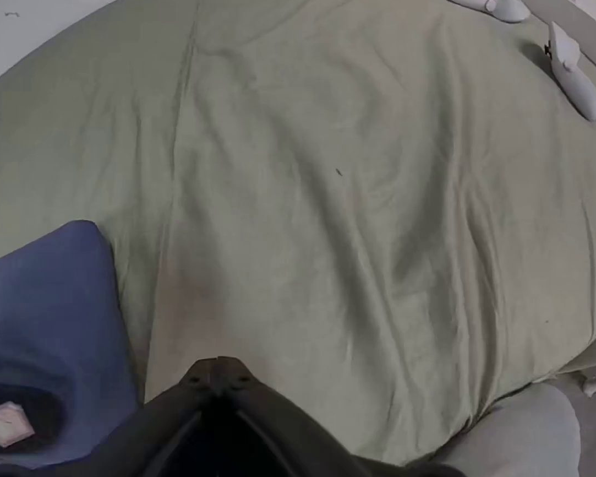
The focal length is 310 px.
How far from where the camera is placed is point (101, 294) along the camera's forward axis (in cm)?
18.6

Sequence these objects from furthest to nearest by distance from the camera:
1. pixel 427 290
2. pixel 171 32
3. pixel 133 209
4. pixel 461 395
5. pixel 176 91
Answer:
pixel 171 32 → pixel 176 91 → pixel 133 209 → pixel 427 290 → pixel 461 395

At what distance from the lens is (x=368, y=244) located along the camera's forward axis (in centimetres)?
19.7

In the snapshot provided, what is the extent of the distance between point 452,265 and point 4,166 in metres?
0.558

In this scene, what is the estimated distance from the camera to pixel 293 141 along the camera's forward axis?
24.6 centimetres

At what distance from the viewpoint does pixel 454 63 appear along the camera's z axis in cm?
28.2

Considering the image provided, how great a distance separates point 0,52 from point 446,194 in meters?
1.287

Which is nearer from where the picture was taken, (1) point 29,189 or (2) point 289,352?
(2) point 289,352

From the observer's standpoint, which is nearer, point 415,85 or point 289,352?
point 289,352

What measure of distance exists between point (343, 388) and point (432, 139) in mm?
193

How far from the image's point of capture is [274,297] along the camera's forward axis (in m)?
0.188

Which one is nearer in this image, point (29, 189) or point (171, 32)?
point (29, 189)

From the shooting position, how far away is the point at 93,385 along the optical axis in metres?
0.158

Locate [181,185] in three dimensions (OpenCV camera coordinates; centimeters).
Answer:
(-9.3, -4.4, 23.8)

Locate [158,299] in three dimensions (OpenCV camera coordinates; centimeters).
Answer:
(-9.2, 4.2, 19.2)

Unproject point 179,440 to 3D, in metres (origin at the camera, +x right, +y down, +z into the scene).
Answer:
(-0.025, 0.048, 0.060)

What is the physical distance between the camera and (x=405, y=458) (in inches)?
5.51

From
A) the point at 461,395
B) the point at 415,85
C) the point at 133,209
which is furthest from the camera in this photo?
the point at 415,85

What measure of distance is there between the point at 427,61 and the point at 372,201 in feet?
0.648

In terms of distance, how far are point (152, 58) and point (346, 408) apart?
46.9 cm

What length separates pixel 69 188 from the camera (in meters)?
0.260

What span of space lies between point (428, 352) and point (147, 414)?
0.490ft

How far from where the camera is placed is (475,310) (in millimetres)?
170
